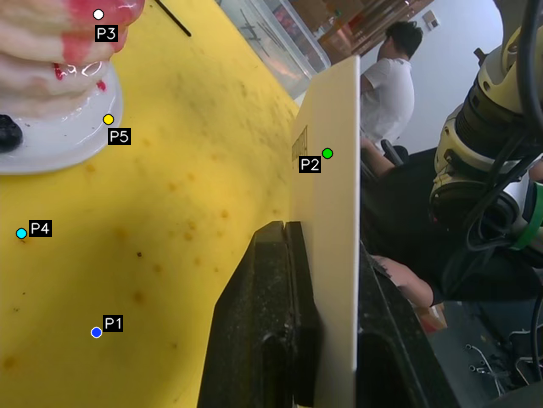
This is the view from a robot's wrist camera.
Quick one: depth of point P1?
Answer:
~114 mm
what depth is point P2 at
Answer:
~64 mm
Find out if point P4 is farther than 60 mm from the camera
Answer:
yes
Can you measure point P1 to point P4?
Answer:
~41 mm
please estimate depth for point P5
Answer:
~151 mm
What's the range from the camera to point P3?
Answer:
~106 mm
